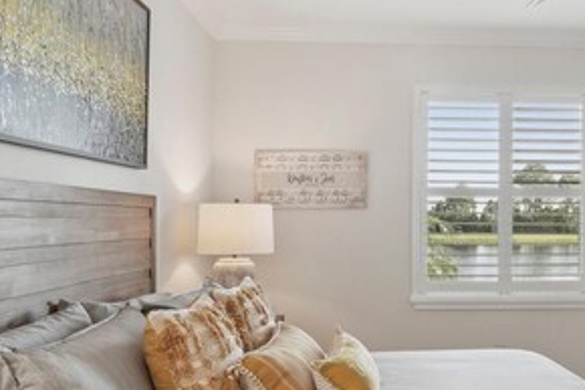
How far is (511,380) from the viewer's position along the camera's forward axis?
2069 millimetres

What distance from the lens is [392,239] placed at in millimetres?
3824

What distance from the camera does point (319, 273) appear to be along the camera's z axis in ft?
12.8

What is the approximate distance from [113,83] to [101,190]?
1.48 feet

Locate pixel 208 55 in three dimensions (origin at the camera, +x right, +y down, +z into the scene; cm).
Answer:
(-50, -90, 393)

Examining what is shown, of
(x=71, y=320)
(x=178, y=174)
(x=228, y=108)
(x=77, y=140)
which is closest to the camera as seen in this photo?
(x=71, y=320)

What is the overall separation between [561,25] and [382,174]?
1.55 m

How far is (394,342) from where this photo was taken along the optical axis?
379cm

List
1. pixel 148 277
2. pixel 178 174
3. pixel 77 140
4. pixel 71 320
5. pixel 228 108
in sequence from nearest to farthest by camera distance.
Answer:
1. pixel 71 320
2. pixel 77 140
3. pixel 148 277
4. pixel 178 174
5. pixel 228 108

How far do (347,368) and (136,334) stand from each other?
25.0 inches

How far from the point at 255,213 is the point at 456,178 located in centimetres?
143

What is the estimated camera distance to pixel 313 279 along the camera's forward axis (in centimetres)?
390

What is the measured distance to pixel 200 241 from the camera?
3313 mm

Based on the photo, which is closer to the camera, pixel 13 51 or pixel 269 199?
pixel 13 51

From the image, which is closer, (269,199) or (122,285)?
(122,285)

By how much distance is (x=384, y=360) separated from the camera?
247cm

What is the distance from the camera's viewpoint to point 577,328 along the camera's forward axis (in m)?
3.59

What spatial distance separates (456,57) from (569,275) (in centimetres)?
172

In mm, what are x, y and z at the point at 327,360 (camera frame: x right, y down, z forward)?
(124, 540, 1839)

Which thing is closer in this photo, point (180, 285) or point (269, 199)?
point (180, 285)

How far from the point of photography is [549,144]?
3.72 metres

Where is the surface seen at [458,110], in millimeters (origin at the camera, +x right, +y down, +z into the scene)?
(1172, -594, 3837)

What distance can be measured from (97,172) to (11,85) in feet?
1.96
